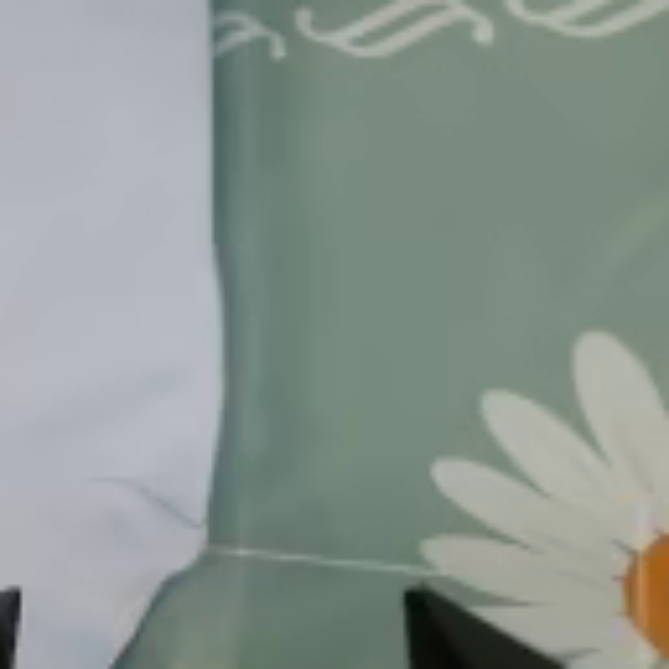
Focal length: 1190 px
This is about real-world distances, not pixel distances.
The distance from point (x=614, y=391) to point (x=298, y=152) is 7 centimetres.
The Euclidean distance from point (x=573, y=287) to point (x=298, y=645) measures 12 centimetres.
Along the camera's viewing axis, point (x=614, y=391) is 22 centimetres out.
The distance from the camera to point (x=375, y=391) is 23 centimetres.
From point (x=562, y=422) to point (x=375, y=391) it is 4 centimetres.
